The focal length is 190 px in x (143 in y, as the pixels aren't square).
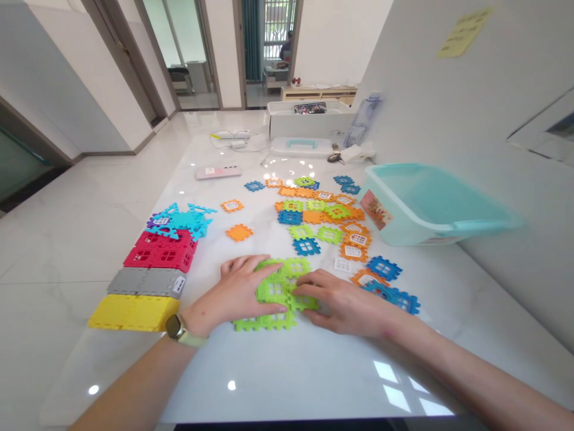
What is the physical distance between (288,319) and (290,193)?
0.391 metres

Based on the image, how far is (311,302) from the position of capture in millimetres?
323

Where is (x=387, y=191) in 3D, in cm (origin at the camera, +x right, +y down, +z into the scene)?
(19.3, -6.3, 40.1)

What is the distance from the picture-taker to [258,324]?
290 millimetres

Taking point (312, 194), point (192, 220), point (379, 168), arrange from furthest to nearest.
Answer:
point (312, 194) → point (379, 168) → point (192, 220)

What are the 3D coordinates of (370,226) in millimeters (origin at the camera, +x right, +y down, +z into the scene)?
(190, 34, 472)

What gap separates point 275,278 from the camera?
346mm

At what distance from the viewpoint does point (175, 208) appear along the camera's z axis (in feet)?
1.270

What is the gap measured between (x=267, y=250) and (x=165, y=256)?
0.197 metres

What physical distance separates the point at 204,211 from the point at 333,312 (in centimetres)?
33.8

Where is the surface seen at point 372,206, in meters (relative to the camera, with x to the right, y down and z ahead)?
(0.195, -0.029, 0.474)

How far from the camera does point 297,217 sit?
0.462m

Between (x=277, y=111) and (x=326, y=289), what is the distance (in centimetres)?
97.3

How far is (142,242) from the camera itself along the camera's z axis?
320mm

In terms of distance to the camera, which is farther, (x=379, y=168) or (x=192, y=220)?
(x=379, y=168)

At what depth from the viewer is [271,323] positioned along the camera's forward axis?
0.293m

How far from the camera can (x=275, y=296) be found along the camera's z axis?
32.1cm

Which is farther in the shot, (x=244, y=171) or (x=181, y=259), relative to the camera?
(x=244, y=171)

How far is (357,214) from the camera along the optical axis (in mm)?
494

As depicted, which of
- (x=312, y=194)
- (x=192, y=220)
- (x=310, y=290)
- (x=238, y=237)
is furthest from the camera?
(x=312, y=194)

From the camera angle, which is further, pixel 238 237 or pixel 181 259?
pixel 238 237

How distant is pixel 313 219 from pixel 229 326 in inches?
12.93

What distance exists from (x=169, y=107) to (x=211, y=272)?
4088mm
